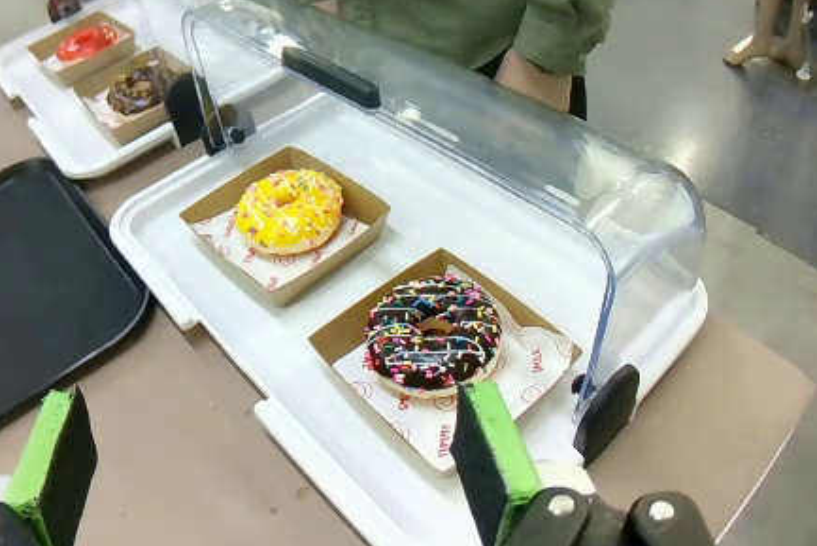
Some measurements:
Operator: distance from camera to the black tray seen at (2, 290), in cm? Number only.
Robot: 60.8
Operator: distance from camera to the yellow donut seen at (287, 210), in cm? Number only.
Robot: 56.8
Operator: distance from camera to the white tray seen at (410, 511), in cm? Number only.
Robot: 37.5
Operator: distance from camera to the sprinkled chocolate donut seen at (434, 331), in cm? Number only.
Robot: 44.0
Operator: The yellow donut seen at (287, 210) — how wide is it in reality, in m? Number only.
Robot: 0.090
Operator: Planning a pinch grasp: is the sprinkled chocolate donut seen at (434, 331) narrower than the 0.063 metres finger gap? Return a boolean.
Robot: false
